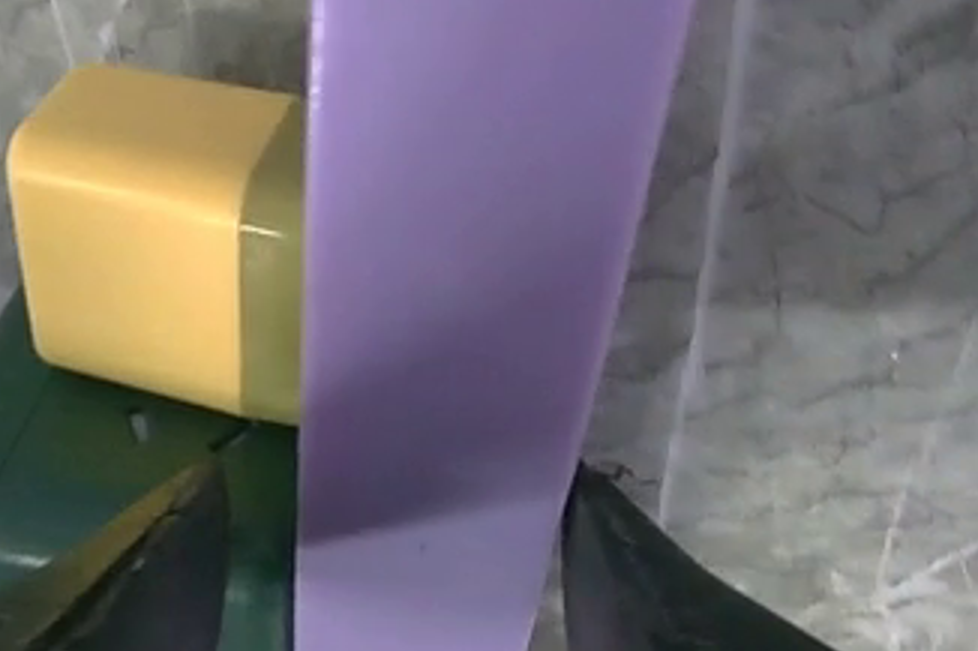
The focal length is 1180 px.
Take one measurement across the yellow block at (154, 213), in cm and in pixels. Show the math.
Physical size ≈ 4.3 cm
Edges: (154, 73), (154, 391)
Size in the image = 391 − 73 = 318 px
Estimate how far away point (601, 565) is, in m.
0.113
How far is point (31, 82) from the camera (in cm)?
19.5
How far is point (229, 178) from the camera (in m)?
0.144
